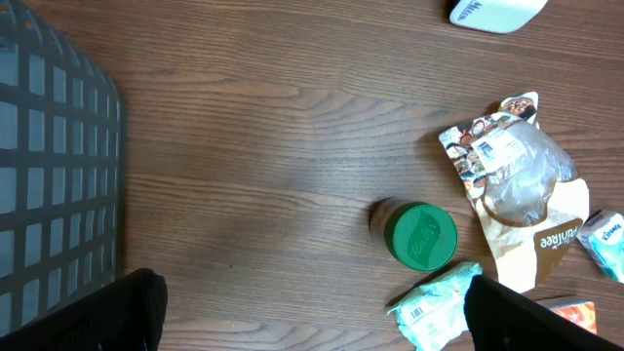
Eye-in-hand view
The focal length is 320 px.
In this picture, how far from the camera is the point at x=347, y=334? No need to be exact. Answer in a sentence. The distance from the camera to the point at x=347, y=334 is 38cm.
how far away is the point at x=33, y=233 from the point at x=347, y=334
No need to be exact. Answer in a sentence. Measured point to point, the point at x=347, y=334 and the point at x=33, y=233 are 33cm apart.
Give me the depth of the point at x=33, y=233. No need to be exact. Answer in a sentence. The point at x=33, y=233 sits 20cm from the camera.
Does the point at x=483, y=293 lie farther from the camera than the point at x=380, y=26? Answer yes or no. no
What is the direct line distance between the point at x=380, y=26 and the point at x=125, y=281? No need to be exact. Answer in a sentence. The point at x=125, y=281 lies at a distance from the point at x=380, y=26 of about 39cm.
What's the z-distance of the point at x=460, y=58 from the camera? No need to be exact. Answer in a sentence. The distance between the lens and the point at x=460, y=58 is 39cm.
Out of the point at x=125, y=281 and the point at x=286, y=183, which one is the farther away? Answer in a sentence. Comparing the point at x=125, y=281 with the point at x=286, y=183, the object at greater depth is the point at x=286, y=183.
